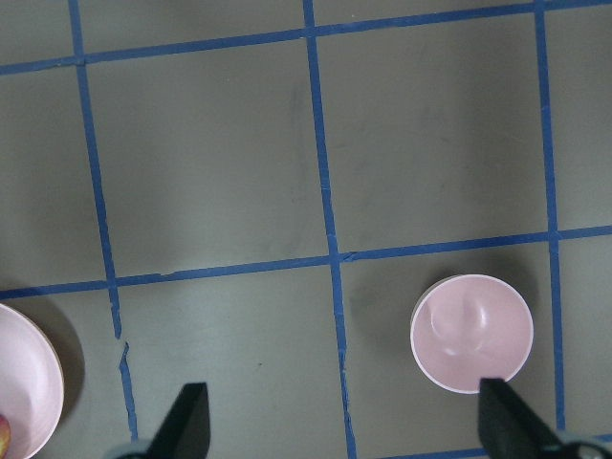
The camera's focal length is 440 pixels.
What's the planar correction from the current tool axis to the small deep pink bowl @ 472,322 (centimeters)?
right 16.3, then down 7.4

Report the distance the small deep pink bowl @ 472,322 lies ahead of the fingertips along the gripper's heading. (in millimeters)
313

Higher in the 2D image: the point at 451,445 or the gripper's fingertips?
the gripper's fingertips

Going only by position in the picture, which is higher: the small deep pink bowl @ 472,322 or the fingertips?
the small deep pink bowl @ 472,322

